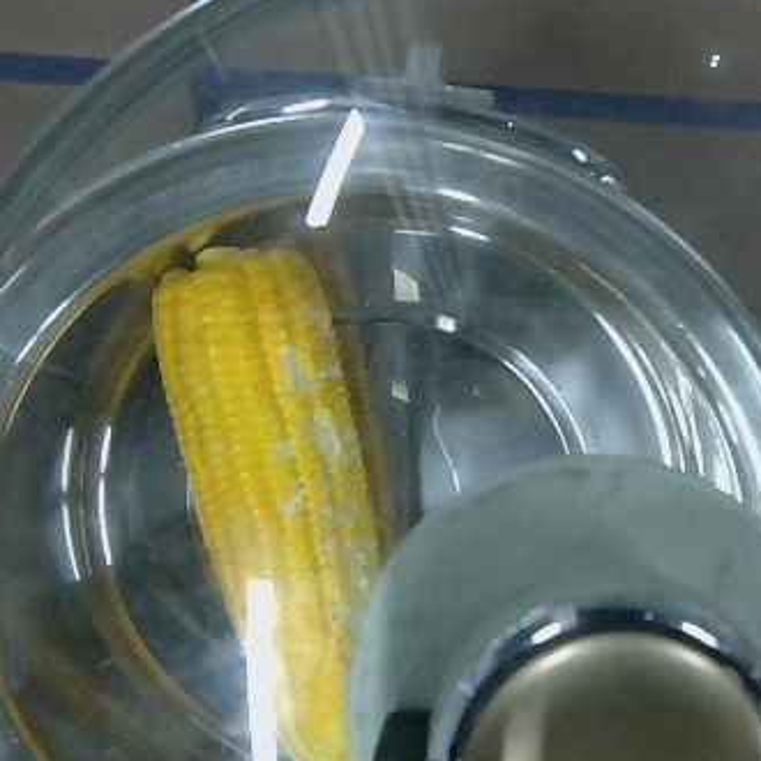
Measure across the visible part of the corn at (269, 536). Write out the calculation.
True size: about 4.7 cm
Edge pixels: (208, 551), (372, 512)
Size in the image = sqrt((372 - 208)^2 + (551 - 512)^2) = 169 px
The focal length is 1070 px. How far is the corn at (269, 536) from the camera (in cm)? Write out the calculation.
Depth = focal length * true size / size in the image = 1070 * 4.7 / 169 = 29.8 cm
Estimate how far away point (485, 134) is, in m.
0.253
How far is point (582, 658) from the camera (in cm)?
13.6
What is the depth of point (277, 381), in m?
0.297
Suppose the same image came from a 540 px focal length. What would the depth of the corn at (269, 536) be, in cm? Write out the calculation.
Depth = focal length * true size / size in the image = 540 * 4.7 / 169 = 15.0 cm
